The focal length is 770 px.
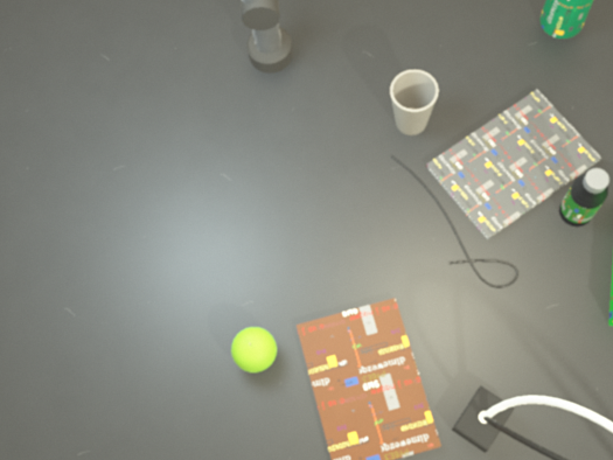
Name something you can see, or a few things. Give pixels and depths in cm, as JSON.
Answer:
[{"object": "bottle", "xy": [584, 197], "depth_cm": 102.5}, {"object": "book", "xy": [513, 164], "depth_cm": 113.4}]

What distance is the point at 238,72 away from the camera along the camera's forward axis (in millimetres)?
1241

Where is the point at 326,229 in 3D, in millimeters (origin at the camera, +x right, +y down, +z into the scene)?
(29, -1, 1133)

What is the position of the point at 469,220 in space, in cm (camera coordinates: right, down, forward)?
(23.9, -1.4, 112.0)

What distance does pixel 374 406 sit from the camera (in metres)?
1.025

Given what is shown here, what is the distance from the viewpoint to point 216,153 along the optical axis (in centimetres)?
119.3

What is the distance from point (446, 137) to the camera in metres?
1.171

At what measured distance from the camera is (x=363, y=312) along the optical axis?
1073mm

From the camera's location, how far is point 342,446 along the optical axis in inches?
39.76

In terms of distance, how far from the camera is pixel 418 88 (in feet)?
3.750

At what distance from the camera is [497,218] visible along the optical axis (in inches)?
43.53
